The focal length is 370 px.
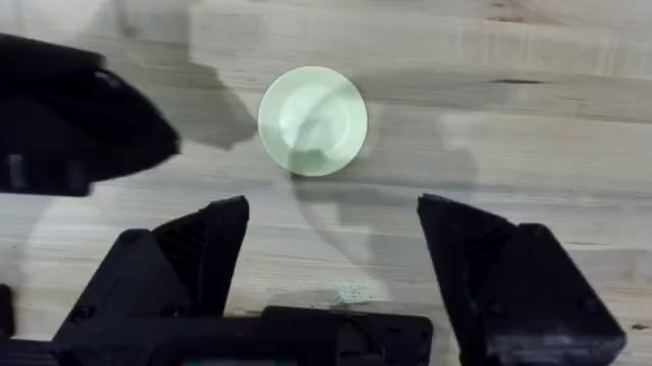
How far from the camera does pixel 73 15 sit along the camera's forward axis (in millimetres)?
380

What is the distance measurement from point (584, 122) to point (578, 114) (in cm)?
1.1

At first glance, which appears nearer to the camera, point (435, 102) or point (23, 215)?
point (435, 102)

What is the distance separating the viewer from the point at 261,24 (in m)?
0.380

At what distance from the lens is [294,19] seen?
379 mm

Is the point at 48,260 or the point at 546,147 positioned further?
the point at 48,260

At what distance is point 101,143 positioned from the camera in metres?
0.193

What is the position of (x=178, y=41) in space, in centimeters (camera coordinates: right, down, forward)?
(-15.6, -14.1, 38.4)

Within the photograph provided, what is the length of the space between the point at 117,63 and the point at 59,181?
248 mm

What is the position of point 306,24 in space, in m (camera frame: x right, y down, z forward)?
(-0.025, -0.156, 0.380)

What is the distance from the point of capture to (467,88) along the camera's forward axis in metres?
0.391

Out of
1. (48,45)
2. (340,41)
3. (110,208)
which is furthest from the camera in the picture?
(110,208)

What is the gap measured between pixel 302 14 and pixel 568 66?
0.921 feet

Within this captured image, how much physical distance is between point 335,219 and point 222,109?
0.171m

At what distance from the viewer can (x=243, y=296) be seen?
436mm

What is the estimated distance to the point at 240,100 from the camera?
39.4 cm

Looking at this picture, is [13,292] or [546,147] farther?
[13,292]

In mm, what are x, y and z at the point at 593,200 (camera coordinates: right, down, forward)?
(291, 26, 412)

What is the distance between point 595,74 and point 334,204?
12.03 inches

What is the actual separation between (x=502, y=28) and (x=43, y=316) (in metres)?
0.610

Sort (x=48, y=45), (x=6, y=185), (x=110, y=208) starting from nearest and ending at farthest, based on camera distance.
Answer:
1. (x=6, y=185)
2. (x=48, y=45)
3. (x=110, y=208)

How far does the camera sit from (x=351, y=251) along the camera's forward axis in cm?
42.5

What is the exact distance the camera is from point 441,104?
394mm
